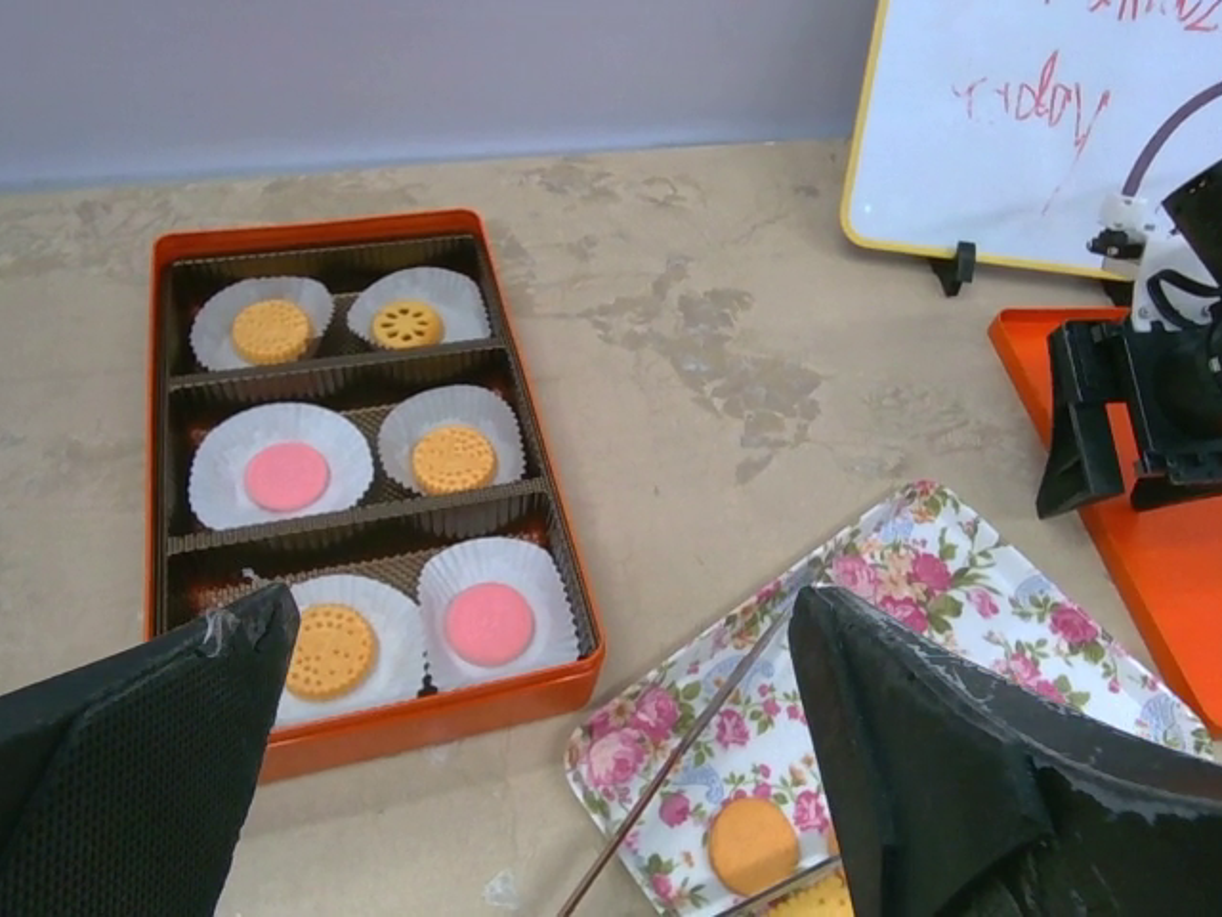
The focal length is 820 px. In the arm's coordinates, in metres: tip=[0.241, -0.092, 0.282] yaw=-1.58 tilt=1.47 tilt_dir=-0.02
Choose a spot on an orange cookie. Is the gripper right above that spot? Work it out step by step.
Orange cookie: at (337, 648)
Spot straight below the gripper: (514, 885)
Error right in the picture ≈ -0.093 m
Error up in the picture ≈ 0.099 m
Picture right, in the arm's axes = (cos(yaw), sin(yaw)) = (cos(-1.58), sin(-1.58)) = (-0.009, -1.000)
Picture up, in the arm's axes = (-sin(yaw), cos(yaw)) = (1.000, -0.009)
Move = error right × picture right + error up × picture up = -0.093 × (-0.009, -1.000) + 0.099 × (1.000, -0.009) = (0.100, 0.092) m
Goal = tip + move = (0.241, -0.092) + (0.100, 0.092) = (0.341, 0.000) m
Length of the move = √(0.100² + 0.092²) = 0.136 m
Lined up (within 0.02 m)? 0.136 ≥ 0.02, so no
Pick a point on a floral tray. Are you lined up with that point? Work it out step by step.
Floral tray: at (921, 558)
Spot straight below the gripper: (514, 885)
Error right in the picture ≈ 0.230 m
Error up in the picture ≈ 0.180 m
Picture right, in the arm's axes = (cos(yaw), sin(yaw)) = (cos(-1.58), sin(-1.58)) = (-0.009, -1.000)
Picture up, in the arm's axes = (-sin(yaw), cos(yaw)) = (1.000, -0.009)
Move = error right × picture right + error up × picture up = 0.230 × (-0.009, -1.000) + 0.180 × (1.000, -0.009) = (0.178, -0.232) m
Goal = tip + move = (0.241, -0.092) + (0.178, -0.232) = (0.419, -0.324) m
Length of the move = √(0.178² + (-0.232)²) = 0.292 m
Lined up (within 0.02 m)? 0.292 ≥ 0.02, so no
